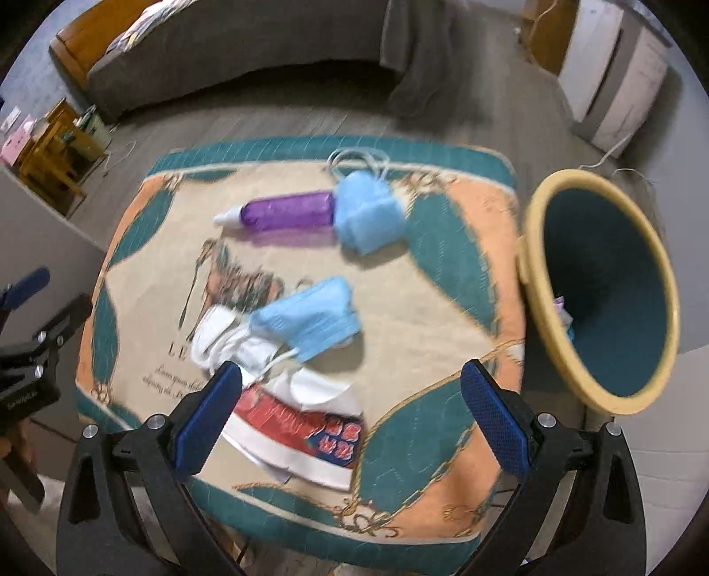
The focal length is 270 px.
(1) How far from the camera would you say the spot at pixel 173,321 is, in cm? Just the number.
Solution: 23.3
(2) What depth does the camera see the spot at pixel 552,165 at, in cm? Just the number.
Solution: 52.6
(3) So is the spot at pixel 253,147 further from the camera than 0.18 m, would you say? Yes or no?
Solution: Yes.
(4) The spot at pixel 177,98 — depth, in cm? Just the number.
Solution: 88.3
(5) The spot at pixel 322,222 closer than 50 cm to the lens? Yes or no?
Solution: Yes.
